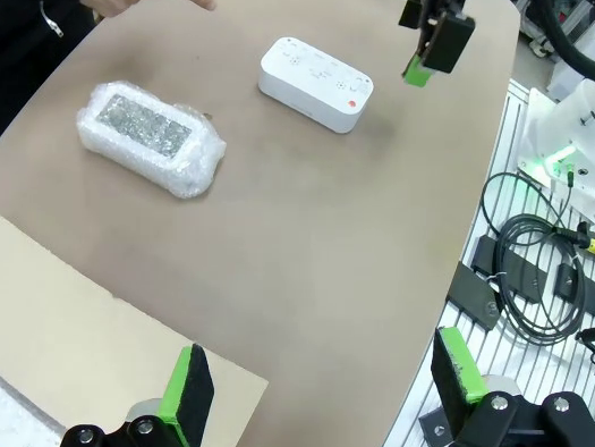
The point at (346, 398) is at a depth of 408 mm.
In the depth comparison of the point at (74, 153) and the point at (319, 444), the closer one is the point at (319, 444).
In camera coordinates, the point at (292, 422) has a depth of 393 mm.
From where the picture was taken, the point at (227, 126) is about 487 mm away.
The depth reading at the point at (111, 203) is 436 mm.
